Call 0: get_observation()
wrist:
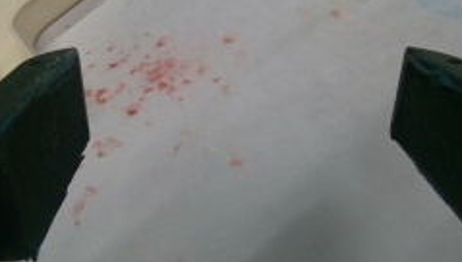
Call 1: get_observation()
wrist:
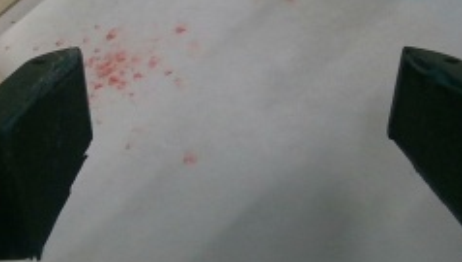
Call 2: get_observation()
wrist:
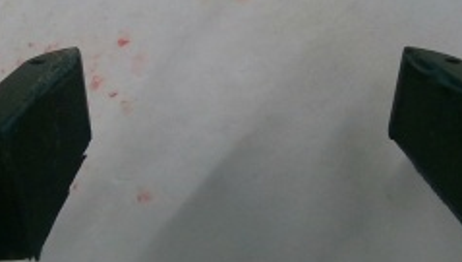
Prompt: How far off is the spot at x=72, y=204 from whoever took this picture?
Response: about 0.13 m

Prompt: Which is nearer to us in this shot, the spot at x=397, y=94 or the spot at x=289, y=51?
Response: the spot at x=397, y=94

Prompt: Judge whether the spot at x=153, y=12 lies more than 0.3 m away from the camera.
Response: no

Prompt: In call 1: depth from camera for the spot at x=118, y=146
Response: about 0.15 m

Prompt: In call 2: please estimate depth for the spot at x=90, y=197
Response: about 0.13 m

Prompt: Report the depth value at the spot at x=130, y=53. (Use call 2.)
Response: about 0.15 m

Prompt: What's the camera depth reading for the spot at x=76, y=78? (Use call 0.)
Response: about 0.10 m

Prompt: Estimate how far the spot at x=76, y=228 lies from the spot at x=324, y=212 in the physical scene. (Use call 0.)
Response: about 0.09 m

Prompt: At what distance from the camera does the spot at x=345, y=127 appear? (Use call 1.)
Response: about 0.13 m

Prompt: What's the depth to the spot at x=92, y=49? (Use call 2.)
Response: about 0.15 m

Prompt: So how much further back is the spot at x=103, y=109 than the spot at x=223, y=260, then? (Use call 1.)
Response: about 0.04 m

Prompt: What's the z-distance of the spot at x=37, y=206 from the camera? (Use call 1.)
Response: about 0.08 m

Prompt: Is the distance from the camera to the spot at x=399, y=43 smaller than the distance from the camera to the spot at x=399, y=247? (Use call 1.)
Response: no

